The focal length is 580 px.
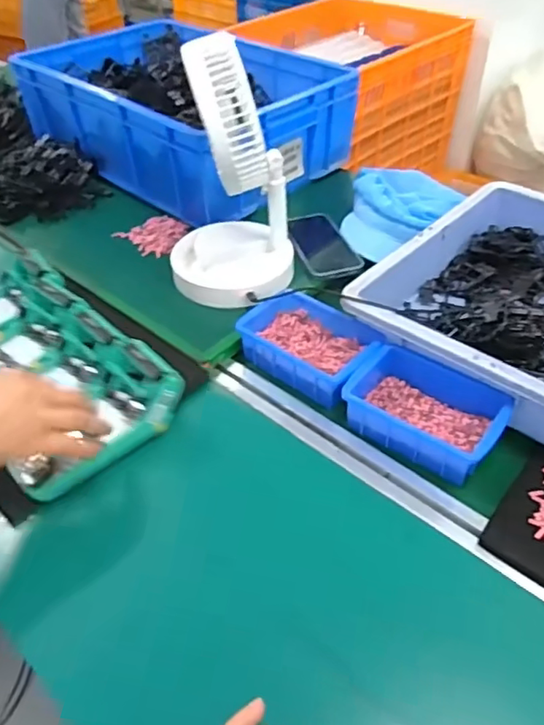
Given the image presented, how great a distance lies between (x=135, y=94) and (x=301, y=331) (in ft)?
2.432

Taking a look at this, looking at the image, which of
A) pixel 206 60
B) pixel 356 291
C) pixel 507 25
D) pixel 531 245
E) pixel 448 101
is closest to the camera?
pixel 206 60

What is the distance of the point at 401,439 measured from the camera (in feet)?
1.872

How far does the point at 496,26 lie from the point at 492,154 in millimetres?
452

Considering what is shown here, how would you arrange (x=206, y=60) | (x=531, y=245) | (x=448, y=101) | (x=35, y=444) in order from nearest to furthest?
(x=35, y=444) < (x=206, y=60) < (x=531, y=245) < (x=448, y=101)

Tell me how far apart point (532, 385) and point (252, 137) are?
0.378 meters

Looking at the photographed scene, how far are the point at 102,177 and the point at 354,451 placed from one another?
0.688 meters

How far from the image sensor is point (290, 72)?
3.308 ft

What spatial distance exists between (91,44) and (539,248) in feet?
2.979

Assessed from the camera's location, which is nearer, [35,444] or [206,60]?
[35,444]

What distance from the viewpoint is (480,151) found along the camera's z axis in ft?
5.694

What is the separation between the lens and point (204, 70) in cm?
57.2

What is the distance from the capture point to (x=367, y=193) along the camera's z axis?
2.774ft

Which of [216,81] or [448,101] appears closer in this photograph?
[216,81]

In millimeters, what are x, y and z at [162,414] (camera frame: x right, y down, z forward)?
(-109, 52, 579)

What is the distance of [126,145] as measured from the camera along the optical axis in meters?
0.895

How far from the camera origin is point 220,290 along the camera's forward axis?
0.735 m

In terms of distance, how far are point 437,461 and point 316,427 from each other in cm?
13.3

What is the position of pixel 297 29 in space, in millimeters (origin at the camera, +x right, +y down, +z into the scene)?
(72, -953, 1657)

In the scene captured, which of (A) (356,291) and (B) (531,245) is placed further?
(B) (531,245)

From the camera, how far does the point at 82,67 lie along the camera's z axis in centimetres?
109.5

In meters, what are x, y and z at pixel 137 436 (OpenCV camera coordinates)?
(-0.134, 0.073, 0.574)

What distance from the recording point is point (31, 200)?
0.926 meters
